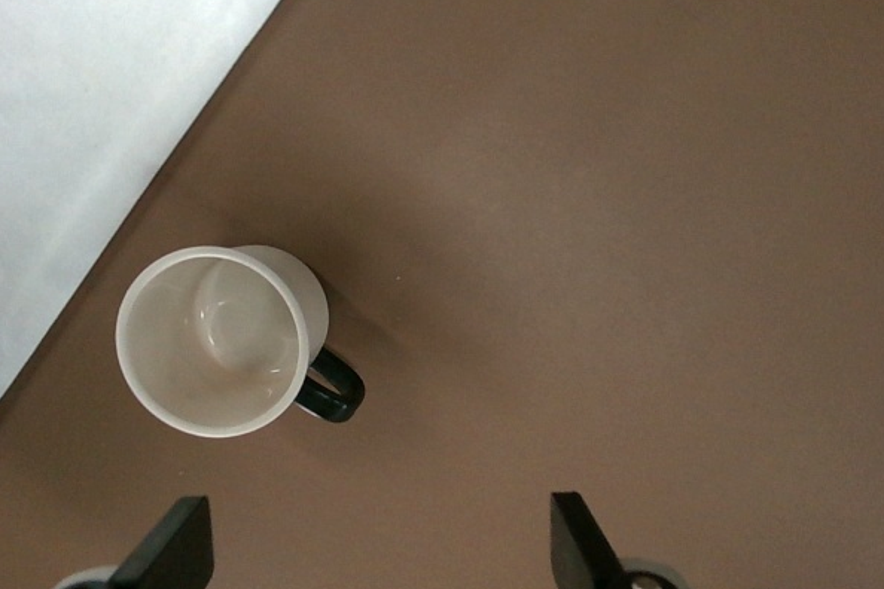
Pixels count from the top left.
approach-axis distance from fingertips to the mug at (x=219, y=326) ... 20.5 centimetres
approach-axis distance from fingertips to the black handle at (x=332, y=405) ... 13.6 centimetres
TCP centering move for the mug at (x=219, y=326) ... left 11.5 centimetres, up 1.5 centimetres
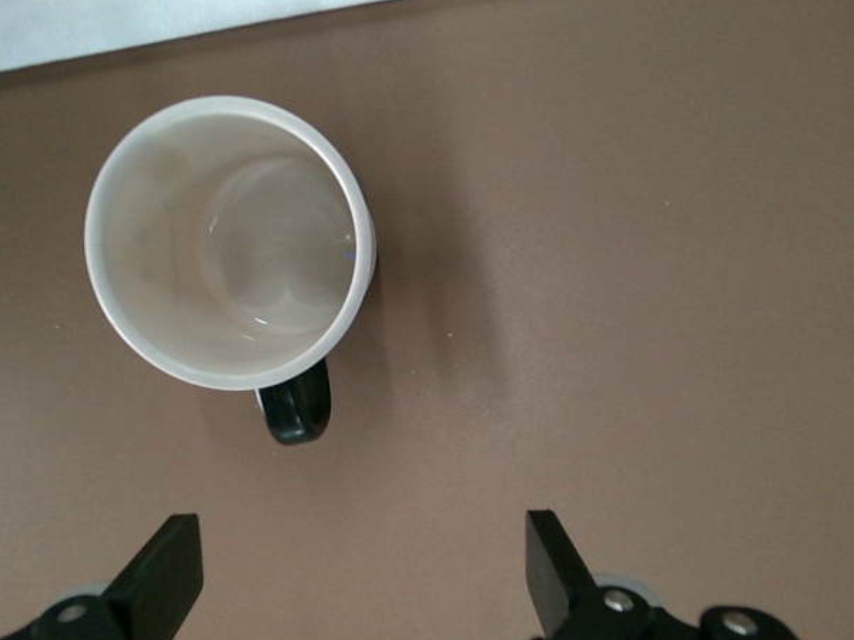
approach-axis distance from fingertips to the black handle at (x=298, y=402) ... 5.0 centimetres
approach-axis distance from fingertips to the mug at (x=231, y=234) ... 11.3 centimetres
TCP centering move for the black handle at (x=298, y=402) ... left 2.8 centimetres, up 2.2 centimetres
